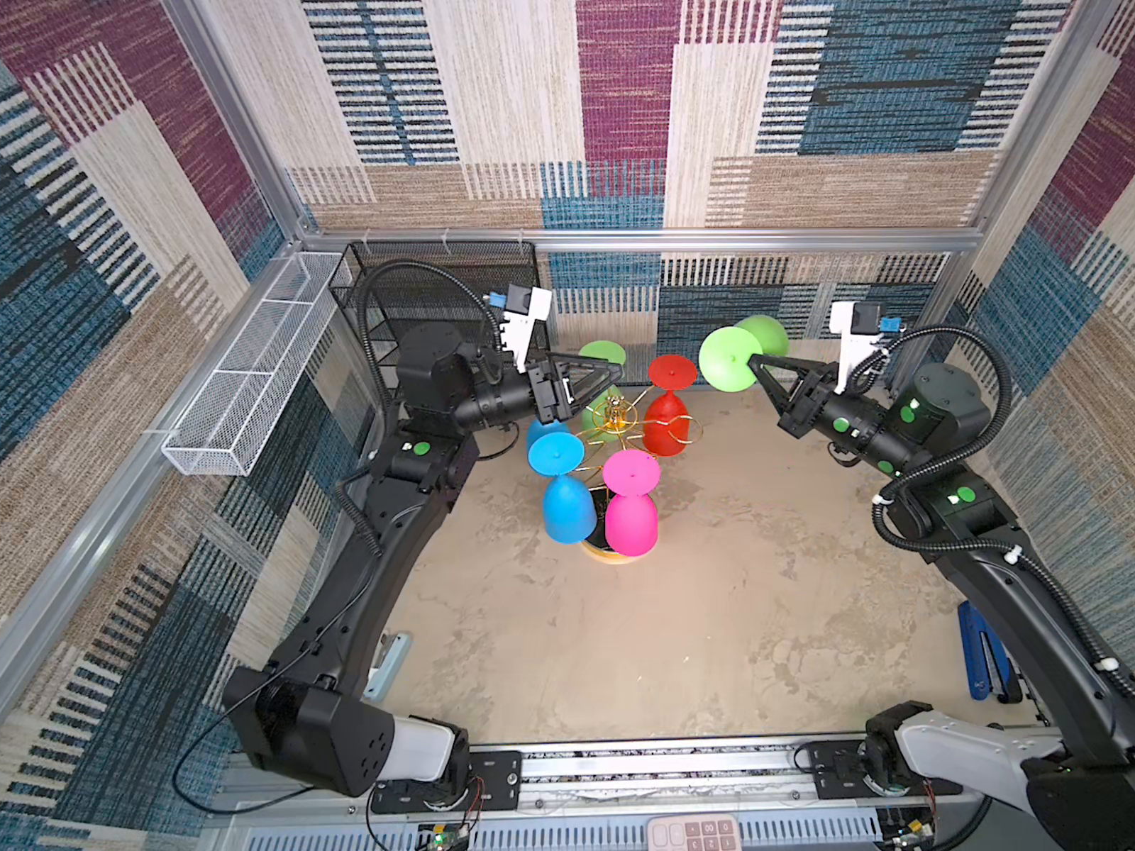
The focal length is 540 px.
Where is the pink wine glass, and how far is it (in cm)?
(630, 525), 77.3 cm
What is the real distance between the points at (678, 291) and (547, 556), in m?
0.576
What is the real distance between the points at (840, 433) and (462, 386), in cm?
38.5
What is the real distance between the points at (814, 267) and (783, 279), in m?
0.060
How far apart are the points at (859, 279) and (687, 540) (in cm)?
61.8
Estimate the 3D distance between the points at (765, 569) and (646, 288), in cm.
58.2
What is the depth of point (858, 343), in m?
0.539
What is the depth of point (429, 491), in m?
0.495
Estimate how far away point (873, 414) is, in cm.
54.0
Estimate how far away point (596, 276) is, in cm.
104.5
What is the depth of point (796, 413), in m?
0.555
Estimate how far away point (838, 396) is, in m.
0.551
